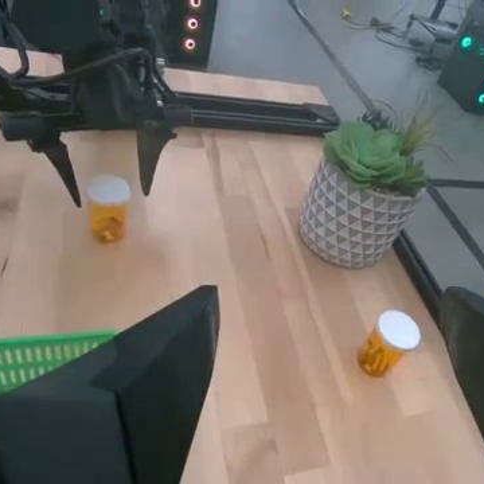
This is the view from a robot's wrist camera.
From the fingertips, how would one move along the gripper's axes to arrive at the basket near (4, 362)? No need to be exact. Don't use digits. left: twenty-three centimetres / down: fifteen centimetres / forward: nineteen centimetres
